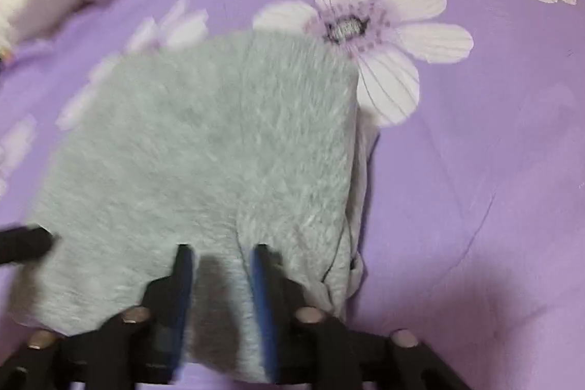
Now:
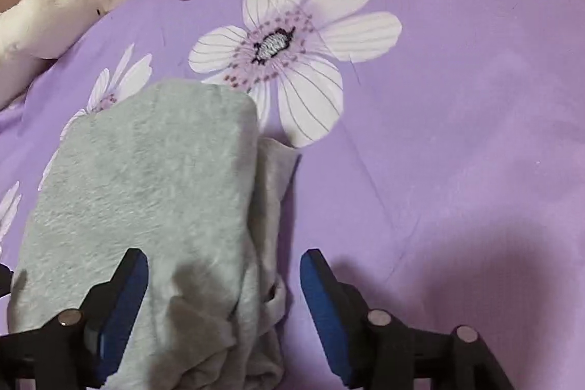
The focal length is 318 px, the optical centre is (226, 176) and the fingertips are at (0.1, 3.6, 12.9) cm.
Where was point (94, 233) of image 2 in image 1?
[148, 173]
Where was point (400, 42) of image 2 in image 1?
[472, 55]
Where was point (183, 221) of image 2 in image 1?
[270, 175]
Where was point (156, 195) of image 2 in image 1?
[237, 143]
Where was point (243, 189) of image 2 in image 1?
[349, 150]
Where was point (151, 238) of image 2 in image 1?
[229, 188]
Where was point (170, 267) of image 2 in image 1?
[252, 221]
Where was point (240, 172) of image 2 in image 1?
[348, 134]
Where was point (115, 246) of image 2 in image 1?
[180, 190]
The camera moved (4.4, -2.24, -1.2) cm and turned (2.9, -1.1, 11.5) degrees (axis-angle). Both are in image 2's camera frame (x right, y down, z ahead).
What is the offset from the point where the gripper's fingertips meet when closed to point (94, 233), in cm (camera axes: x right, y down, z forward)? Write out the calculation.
Same point in image 1: (148, 173)
Lens distortion: too large to triangulate
Depth by eye ≈ 19.1 cm
Right of the camera ≈ -8.6 cm
Down from the camera ≈ 3.7 cm
From the fingertips = (right, down, depth) - fingertips = (-8.6, 3.7, 19.1) - (0.1, 3.6, 12.9) = (-8.7, 0.1, 6.2) cm
Between the fingers? no
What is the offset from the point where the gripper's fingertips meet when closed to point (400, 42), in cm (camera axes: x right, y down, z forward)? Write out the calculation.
Same point in image 1: (472, 55)
Lens distortion: too large to triangulate
Depth by eye ≈ 18.8 cm
Right of the camera ≈ 12.5 cm
Down from the camera ≈ -9.7 cm
From the fingertips = (right, down, depth) - fingertips = (12.5, -9.7, 18.8) - (0.1, 3.6, 12.9) = (12.4, -13.3, 5.9) cm
Between the fingers? no
